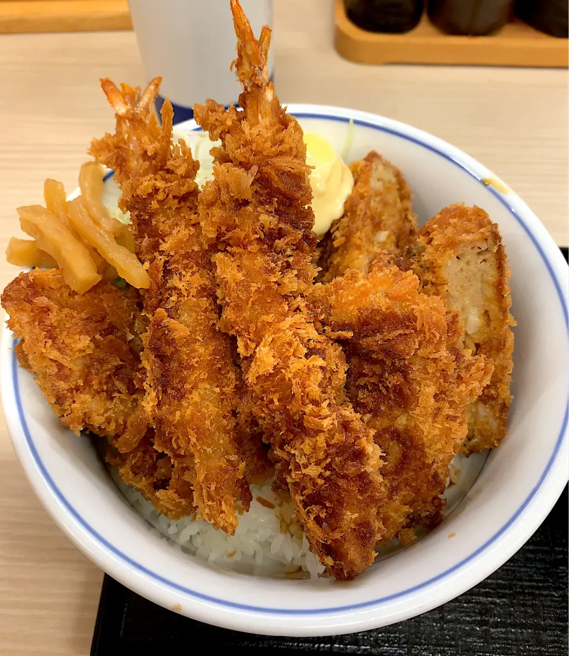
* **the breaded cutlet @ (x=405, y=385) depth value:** 0.199 m
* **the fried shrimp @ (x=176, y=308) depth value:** 0.204 m
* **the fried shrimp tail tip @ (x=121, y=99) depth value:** 0.219 m
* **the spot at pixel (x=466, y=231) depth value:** 0.216 m
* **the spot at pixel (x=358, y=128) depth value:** 0.253 m
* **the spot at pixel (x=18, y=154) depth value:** 0.328 m
